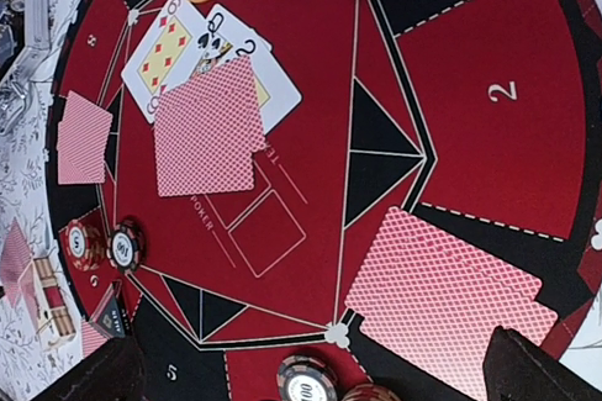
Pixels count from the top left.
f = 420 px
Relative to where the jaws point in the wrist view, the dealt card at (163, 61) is 0.8 in up.
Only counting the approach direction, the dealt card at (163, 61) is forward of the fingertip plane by 9.4 in.
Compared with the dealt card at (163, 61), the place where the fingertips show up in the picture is lower.
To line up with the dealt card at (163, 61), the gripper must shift left.
